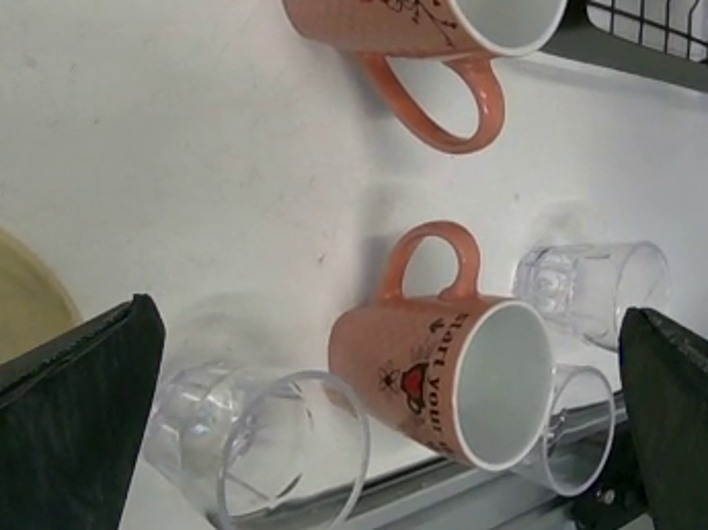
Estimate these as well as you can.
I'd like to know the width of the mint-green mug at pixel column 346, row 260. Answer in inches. Can't see any mint-green mug
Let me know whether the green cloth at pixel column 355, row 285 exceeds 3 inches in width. Not in this picture
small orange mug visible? Yes
